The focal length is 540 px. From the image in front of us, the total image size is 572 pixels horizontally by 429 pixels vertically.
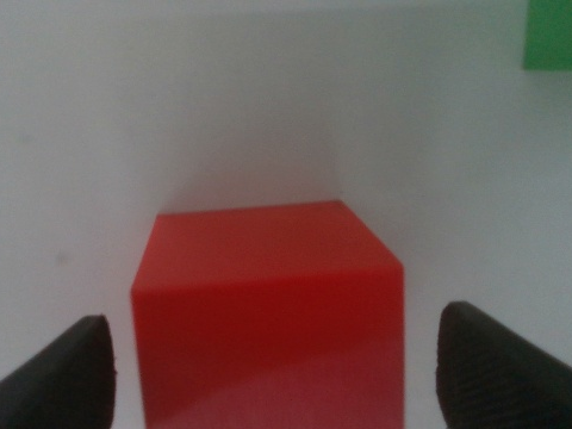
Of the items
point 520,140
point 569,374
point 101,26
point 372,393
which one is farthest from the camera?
point 520,140

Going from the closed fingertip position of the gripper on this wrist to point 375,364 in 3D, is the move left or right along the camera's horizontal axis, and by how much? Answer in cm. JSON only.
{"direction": "right", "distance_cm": 1.8}

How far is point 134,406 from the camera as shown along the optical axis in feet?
0.530

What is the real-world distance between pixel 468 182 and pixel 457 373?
0.216ft

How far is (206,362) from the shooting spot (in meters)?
0.103

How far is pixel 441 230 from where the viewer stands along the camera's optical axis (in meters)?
0.161

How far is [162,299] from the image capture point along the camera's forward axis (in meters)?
0.100

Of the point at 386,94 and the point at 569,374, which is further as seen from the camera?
the point at 386,94

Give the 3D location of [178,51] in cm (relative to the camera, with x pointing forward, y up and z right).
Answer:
(14.2, 4.3, -2.8)

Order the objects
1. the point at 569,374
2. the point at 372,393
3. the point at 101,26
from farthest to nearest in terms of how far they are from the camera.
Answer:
the point at 101,26, the point at 372,393, the point at 569,374

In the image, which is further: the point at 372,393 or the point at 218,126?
the point at 218,126

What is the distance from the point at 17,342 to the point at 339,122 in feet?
0.362

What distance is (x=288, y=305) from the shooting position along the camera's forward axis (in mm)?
103

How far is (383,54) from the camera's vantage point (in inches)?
5.84

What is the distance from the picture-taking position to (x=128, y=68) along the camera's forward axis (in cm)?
14.0

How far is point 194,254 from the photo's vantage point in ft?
0.391

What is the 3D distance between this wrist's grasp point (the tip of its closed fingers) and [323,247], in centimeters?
2.4

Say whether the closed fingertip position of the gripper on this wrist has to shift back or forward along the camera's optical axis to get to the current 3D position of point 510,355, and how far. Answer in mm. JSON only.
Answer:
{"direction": "back", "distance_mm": 26}

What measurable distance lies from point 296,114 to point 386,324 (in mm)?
62

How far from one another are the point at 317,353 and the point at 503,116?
93 millimetres

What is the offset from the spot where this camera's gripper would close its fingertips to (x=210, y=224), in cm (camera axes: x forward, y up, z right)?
(2.4, 2.6, -2.0)

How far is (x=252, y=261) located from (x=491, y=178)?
0.276 ft

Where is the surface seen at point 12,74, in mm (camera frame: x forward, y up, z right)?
(137, 36, -70)

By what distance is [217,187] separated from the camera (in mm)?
150

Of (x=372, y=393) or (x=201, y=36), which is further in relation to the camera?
(x=201, y=36)

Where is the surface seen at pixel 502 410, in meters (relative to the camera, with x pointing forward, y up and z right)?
(0.095, -0.034, 0.037)

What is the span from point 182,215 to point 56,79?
0.048 meters
